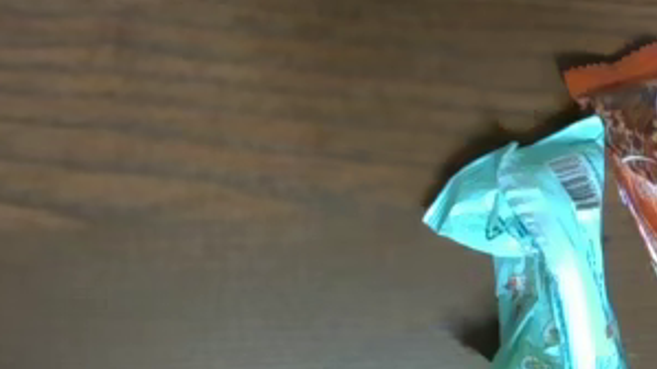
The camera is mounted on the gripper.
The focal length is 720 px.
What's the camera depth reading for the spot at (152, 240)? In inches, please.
11.8
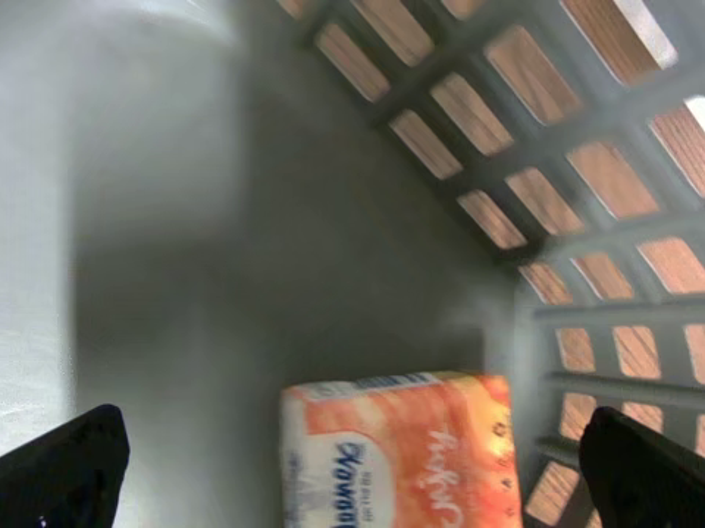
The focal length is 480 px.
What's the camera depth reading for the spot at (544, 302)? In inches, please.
7.0
